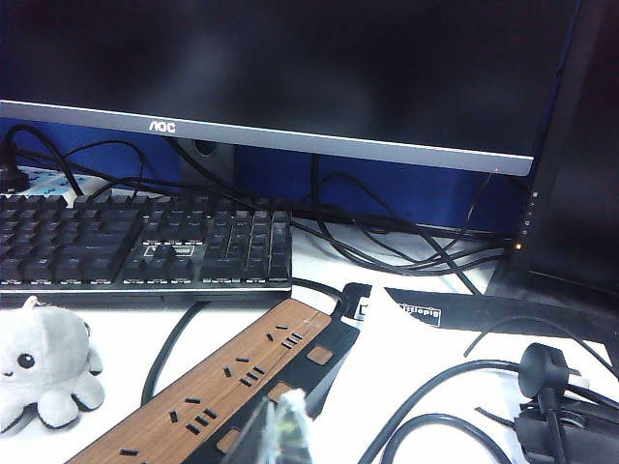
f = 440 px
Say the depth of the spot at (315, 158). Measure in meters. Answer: ~0.423 meters
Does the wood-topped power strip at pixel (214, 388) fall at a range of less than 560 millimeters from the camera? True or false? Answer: true
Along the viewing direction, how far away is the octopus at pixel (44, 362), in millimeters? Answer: ~263 millimeters
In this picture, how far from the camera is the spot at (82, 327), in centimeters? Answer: ~29.3 centimeters
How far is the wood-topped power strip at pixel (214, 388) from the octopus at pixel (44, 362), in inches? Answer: ~4.0 inches
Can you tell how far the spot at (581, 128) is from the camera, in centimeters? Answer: ~34.4 centimeters
